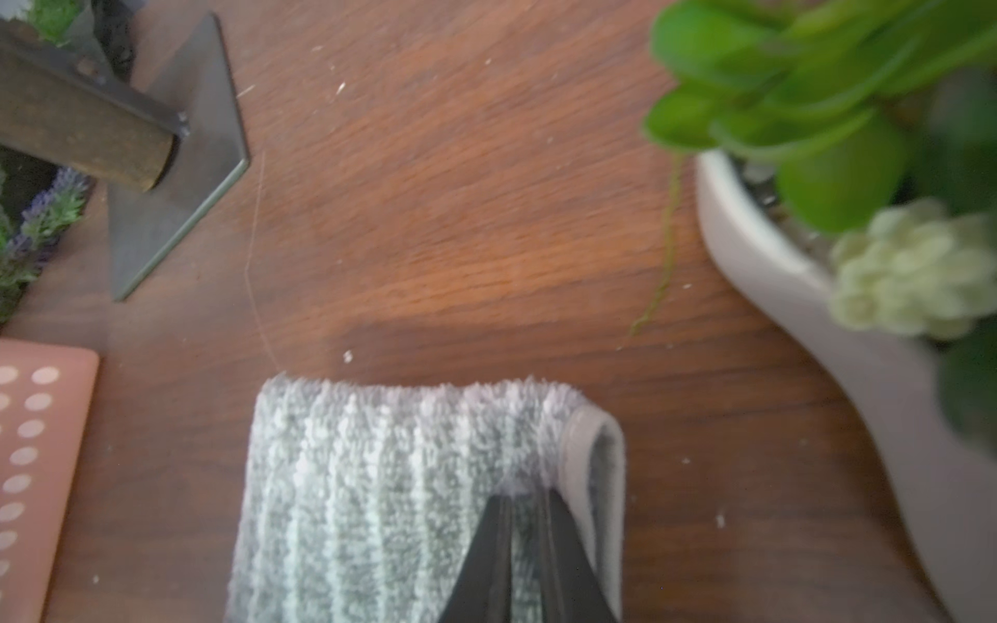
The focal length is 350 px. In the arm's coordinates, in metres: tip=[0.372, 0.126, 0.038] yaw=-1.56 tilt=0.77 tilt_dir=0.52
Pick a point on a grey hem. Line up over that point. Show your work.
Grey hem: at (580, 448)
Where the gripper would land: (540, 491)
Gap right in the picture: about 0.020 m
Gap up in the picture: about 0.017 m
Picture right, in the arm's axes = (cos(yaw), sin(yaw)) = (cos(-1.56), sin(-1.56)) = (0.011, -1.000)
Picture up, in the arm's axes = (-sin(yaw), cos(yaw)) = (1.000, 0.011)
Move = gap right * picture right + gap up * picture up = 0.020 * (0.011, -1.000) + 0.017 * (1.000, 0.011) = (0.017, -0.020) m
Goal = tip + move = (0.372, 0.126) + (0.017, -0.020) = (0.389, 0.106) m
Distance to move = sqrt(0.017^2 + (-0.020)^2) = 0.026 m
Lined up to begin with (within 0.02 m)? 0.026 >= 0.02, so no
